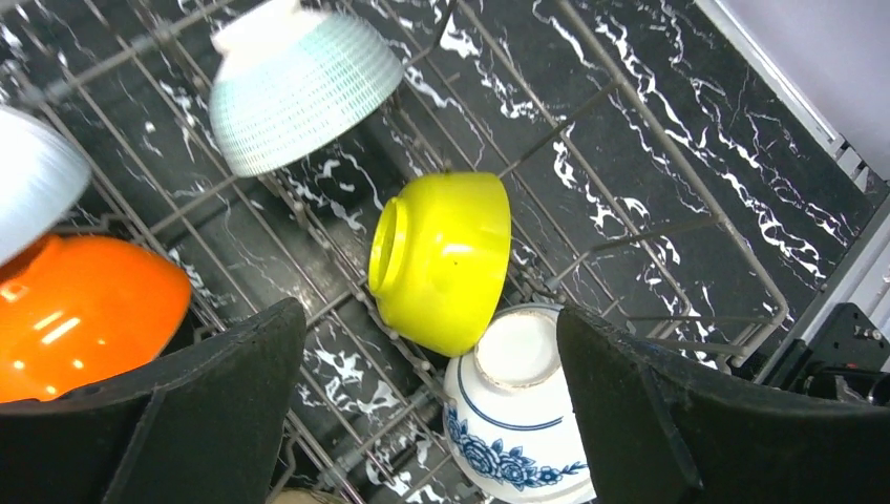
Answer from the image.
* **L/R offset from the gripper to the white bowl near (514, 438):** 0.040m to the right
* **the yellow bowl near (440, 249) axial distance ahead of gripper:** 0.063m
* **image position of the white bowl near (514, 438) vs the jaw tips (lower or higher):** lower
